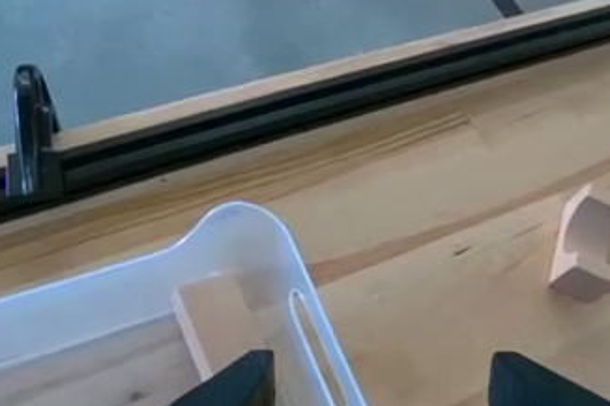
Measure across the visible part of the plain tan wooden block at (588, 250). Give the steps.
Physical span ≈ 6.9 cm
Edges: (582, 300), (598, 187)
Span in the image = √((598 − 582)² + (300 − 187)²) = 114 px
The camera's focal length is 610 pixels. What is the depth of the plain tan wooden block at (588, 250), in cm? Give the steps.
Depth = focal length × physical span ÷ span in the image = 610 × 6.9 ÷ 114 = 36.9 cm
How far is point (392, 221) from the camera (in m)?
0.364
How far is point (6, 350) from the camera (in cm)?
29.1
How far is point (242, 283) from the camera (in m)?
0.323
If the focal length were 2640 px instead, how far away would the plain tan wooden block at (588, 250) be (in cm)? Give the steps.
Depth = focal length × physical span ÷ span in the image = 2640 × 6.9 ÷ 114 = 159.8 cm
